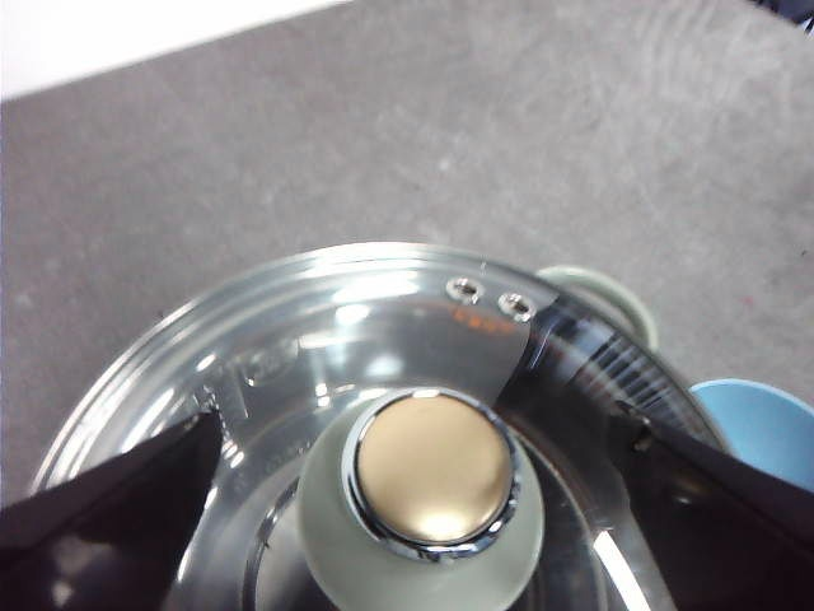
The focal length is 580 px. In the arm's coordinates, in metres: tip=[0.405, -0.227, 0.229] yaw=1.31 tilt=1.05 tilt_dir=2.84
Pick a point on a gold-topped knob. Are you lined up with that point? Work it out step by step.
Gold-topped knob: at (434, 476)
Where the gripper would land, going straight down: (411, 459)
Offset right in the image ≈ 0.005 m
Offset up in the image ≈ -0.005 m
Image right, in the arm's axes = (cos(yaw), sin(yaw)) = (cos(1.31), sin(1.31)) = (0.258, 0.966)
Image up, in the arm's axes = (-sin(yaw), cos(yaw)) = (-0.966, 0.258)
Move = offset right × image right + offset up × image up = 0.005 × (0.258, 0.966) + (-0.005) × (-0.966, 0.258) = (0.006, 0.004) m
New position = tip + move = (0.405, -0.227) + (0.006, 0.004) = (0.411, -0.223) m
Length of the move = √(0.006² + 0.004²) = 0.007 m
Lined up (within 0.02 m)? 0.007 < 0.02, so yes
